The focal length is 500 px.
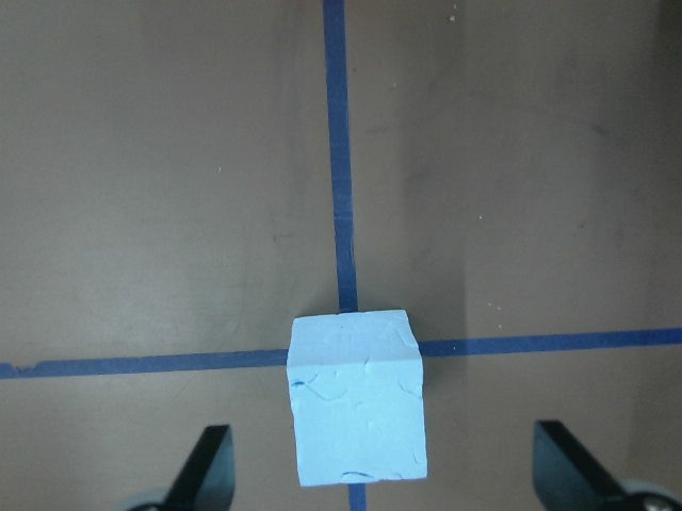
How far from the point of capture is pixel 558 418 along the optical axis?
288 millimetres

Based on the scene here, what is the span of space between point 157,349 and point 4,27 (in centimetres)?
17.4

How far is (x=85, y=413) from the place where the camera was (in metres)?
0.28

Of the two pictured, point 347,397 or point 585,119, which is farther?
point 585,119

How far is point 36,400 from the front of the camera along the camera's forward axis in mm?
281

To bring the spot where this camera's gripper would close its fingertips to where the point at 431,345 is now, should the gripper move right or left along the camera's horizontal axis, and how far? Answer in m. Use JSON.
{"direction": "right", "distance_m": 0.037}

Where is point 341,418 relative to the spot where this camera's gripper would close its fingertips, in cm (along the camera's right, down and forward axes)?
(-1.3, 1.5, 5.9)

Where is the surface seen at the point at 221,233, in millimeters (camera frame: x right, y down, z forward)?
(-63, -11, 257)

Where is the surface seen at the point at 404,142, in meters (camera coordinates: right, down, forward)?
(0.030, -0.056, 0.246)

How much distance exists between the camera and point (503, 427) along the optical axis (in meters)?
0.29

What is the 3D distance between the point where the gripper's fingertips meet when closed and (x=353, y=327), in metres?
0.09

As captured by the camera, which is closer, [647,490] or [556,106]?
[556,106]

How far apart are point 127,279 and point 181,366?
57mm

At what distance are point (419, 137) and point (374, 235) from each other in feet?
0.18

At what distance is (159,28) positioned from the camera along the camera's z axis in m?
0.23

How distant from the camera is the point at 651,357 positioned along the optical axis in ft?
0.91

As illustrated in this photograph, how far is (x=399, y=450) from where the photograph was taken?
0.732ft

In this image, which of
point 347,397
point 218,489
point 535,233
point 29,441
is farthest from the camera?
point 29,441

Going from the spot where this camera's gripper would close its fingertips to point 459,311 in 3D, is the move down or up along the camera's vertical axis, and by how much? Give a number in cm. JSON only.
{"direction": "up", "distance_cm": 2.7}

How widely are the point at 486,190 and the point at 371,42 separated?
0.302ft

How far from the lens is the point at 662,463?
0.973 feet

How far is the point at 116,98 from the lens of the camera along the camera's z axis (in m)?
0.24

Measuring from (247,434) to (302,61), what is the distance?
0.679 ft

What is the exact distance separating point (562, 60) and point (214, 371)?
0.24 m

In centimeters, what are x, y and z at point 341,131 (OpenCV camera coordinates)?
(-0.1, -6.1, 24.4)

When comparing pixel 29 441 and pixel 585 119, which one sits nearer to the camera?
pixel 585 119

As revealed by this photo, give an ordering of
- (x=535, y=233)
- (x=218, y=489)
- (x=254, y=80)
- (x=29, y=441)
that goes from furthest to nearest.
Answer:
(x=29, y=441) → (x=535, y=233) → (x=254, y=80) → (x=218, y=489)
